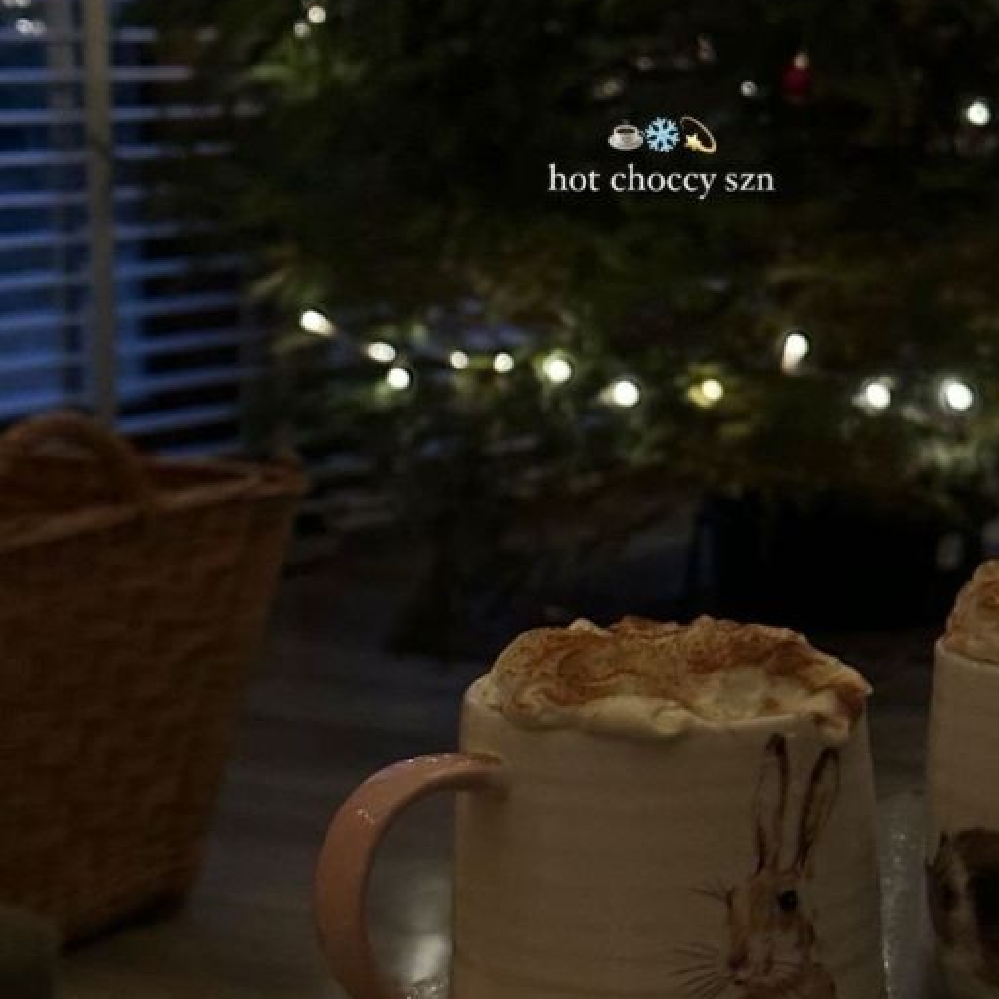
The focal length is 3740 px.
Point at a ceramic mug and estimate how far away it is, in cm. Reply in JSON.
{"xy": [640, 923], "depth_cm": 80.5}
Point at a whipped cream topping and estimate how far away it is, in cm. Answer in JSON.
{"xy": [671, 679], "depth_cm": 81.6}
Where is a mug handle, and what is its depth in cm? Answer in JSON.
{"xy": [352, 898], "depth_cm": 81.5}
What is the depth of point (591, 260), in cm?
89.2
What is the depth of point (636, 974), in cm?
81.1
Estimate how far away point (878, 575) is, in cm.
91.0
